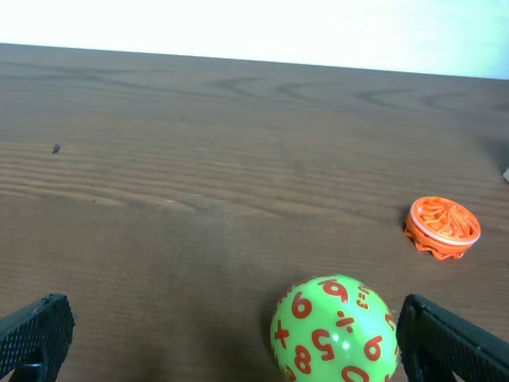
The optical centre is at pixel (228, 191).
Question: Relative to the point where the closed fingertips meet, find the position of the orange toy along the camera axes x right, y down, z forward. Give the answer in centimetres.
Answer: 16.6, -0.8, 17.1

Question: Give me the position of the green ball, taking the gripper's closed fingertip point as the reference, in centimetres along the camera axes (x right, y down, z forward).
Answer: 4.9, 2.8, 6.2

